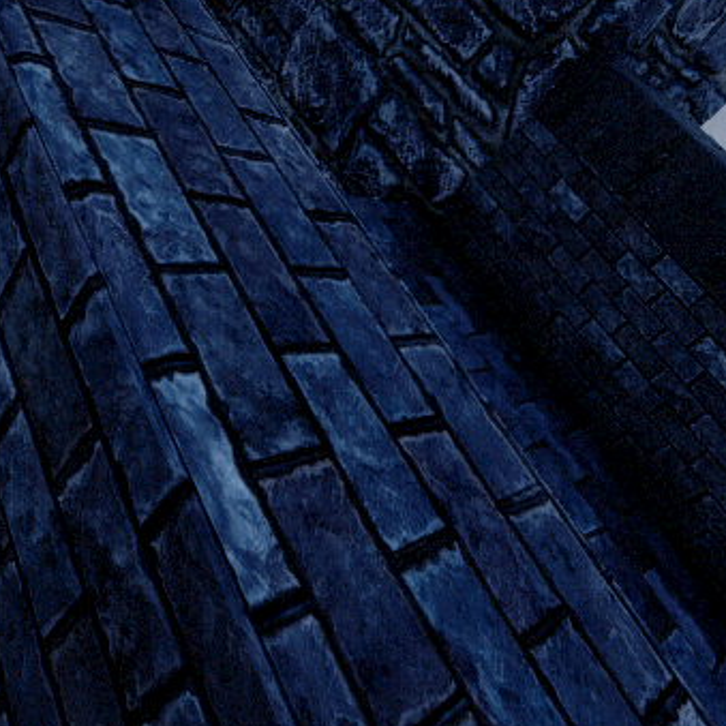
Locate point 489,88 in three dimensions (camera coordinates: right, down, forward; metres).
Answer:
(0.90, -1.96, 4.63)

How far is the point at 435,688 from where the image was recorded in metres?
1.20

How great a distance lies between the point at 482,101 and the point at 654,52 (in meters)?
1.48

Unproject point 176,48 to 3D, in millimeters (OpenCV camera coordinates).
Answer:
(-610, -1034, 2093)

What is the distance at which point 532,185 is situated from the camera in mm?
4555

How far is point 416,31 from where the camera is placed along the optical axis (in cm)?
497

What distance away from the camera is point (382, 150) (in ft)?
17.3

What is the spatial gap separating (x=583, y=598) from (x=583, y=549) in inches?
5.7

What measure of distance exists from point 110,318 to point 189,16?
156 cm

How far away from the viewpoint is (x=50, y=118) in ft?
4.90

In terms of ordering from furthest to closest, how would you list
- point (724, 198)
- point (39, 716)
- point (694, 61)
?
point (694, 61) → point (724, 198) → point (39, 716)

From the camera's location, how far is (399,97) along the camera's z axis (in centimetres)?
513

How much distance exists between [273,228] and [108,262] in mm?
523

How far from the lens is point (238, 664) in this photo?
1.11 meters

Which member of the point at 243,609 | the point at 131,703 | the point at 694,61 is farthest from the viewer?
the point at 694,61

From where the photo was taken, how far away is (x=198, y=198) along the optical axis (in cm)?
164

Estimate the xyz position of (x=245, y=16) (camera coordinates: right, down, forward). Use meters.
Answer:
(-1.58, -4.66, 8.53)

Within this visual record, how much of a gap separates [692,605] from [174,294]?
3.71m

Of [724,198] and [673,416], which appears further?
[673,416]

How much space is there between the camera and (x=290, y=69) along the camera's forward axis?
586 centimetres

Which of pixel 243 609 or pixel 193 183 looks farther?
pixel 193 183

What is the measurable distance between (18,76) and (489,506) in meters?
1.49

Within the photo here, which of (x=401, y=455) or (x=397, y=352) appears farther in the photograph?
(x=397, y=352)
